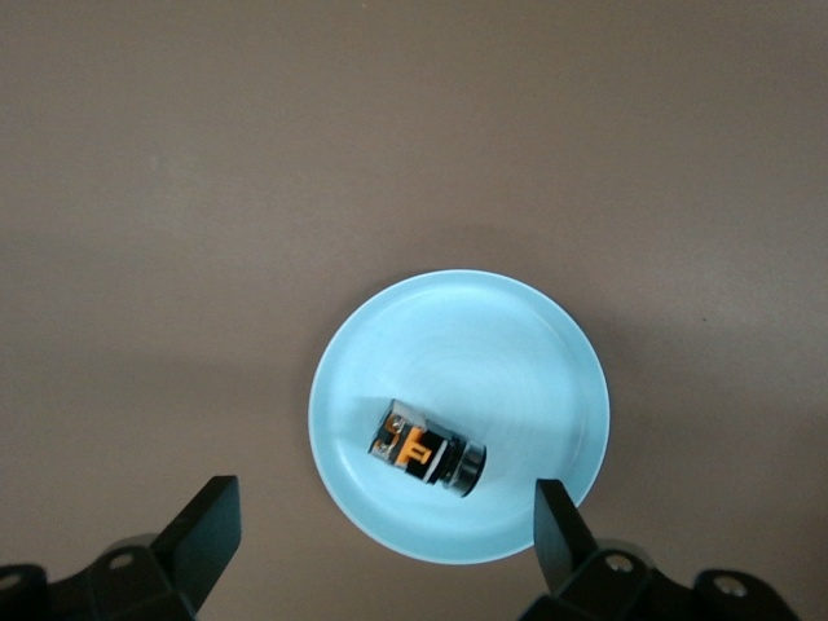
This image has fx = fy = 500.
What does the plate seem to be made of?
The plate seems to be made of plastic.
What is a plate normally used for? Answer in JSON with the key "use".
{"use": "serving or holding food"}
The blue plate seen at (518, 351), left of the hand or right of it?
Right.
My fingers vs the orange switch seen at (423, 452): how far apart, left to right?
Right by 1.3 cm.
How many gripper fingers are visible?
Two gripper fingers are visible.
